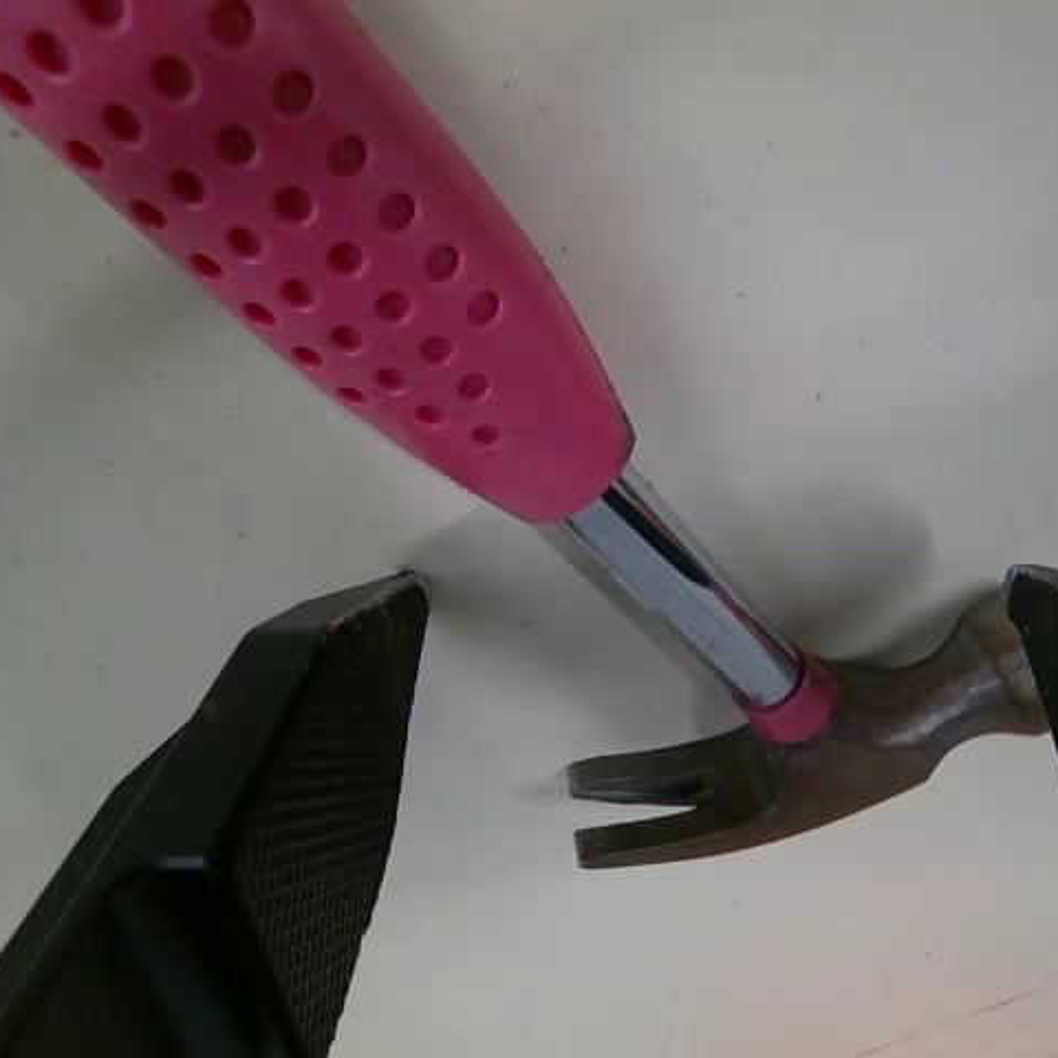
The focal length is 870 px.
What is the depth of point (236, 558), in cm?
9.7
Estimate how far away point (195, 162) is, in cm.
6.2
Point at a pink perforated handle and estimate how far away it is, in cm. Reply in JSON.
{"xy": [250, 131], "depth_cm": 6.1}
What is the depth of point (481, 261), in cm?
7.3
